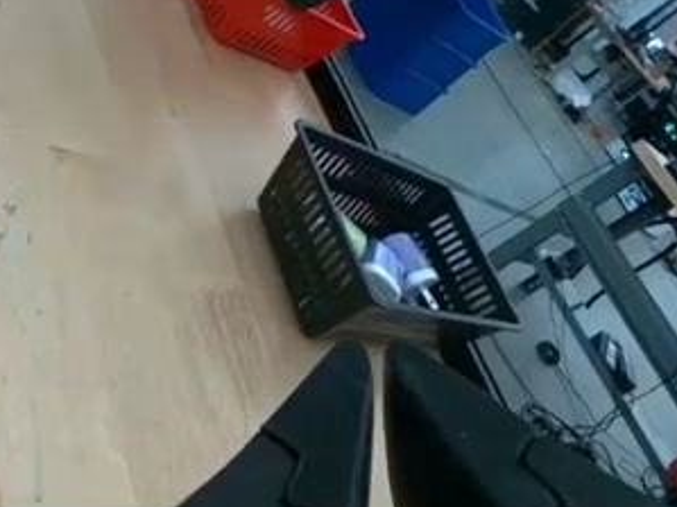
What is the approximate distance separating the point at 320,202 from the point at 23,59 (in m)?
0.151

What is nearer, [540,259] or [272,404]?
[272,404]

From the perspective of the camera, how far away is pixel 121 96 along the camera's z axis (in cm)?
36.3

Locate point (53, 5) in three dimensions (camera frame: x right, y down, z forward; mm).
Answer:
(-145, -126, 363)

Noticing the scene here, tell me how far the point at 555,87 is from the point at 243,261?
14.628ft

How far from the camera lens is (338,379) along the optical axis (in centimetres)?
9.0

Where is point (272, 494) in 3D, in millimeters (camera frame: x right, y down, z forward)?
(-6, 20, 62)

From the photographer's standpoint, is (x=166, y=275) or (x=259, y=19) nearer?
(x=166, y=275)

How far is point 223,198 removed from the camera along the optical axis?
38.0 cm

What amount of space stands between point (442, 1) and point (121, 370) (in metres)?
2.797

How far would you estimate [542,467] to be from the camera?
6.8cm

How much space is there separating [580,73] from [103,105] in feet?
14.674

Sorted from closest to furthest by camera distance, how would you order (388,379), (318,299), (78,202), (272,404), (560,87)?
(388,379) → (78,202) → (272,404) → (318,299) → (560,87)

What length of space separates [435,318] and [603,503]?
31.2 cm

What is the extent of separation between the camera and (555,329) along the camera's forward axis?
297.5 cm

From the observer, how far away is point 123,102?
0.362 m

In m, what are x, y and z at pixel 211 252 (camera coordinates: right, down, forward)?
(-0.061, -0.001, 0.349)

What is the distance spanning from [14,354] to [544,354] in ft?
8.831

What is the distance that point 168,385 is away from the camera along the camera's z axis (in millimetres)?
281

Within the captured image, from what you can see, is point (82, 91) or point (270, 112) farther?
point (270, 112)

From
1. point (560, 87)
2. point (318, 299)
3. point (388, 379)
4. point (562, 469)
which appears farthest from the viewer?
point (560, 87)

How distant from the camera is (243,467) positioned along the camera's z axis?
0.067 meters

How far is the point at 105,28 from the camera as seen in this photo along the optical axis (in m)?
0.388
